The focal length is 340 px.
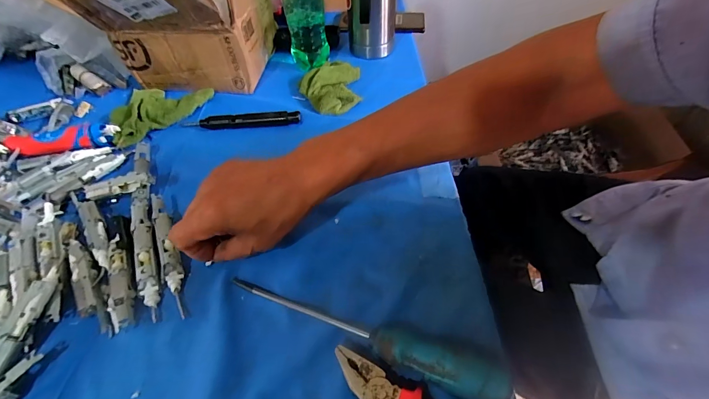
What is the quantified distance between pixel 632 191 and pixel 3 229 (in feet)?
2.556

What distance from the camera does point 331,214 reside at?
37.0 cm

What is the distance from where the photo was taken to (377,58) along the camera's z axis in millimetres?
577

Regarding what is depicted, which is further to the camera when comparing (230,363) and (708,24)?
(230,363)

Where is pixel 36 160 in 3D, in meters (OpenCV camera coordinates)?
(-0.396, -0.048, 0.424)

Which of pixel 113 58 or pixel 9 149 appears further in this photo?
pixel 113 58

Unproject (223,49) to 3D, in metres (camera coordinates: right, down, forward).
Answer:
(-0.181, -0.208, 0.471)

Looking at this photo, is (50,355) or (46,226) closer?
(50,355)

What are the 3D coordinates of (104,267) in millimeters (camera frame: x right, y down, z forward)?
(-243, 66, 331)

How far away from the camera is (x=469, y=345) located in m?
0.274

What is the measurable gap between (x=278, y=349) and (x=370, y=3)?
477 millimetres

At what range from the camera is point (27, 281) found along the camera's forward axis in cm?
31.7

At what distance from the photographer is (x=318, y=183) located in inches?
11.52

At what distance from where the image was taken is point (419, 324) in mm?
297

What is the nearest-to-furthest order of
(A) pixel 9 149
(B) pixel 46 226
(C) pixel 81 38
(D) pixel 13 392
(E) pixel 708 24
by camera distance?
(E) pixel 708 24, (D) pixel 13 392, (B) pixel 46 226, (A) pixel 9 149, (C) pixel 81 38

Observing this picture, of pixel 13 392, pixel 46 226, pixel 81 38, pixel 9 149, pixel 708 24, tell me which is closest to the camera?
pixel 708 24

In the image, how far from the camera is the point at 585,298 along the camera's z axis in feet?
1.294

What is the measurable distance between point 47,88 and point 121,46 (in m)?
0.188

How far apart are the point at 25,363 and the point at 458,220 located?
1.324 ft

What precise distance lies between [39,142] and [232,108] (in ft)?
0.791

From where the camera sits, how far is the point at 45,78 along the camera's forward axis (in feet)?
1.835

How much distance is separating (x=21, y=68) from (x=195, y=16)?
0.417 m

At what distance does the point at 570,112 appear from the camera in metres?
0.280
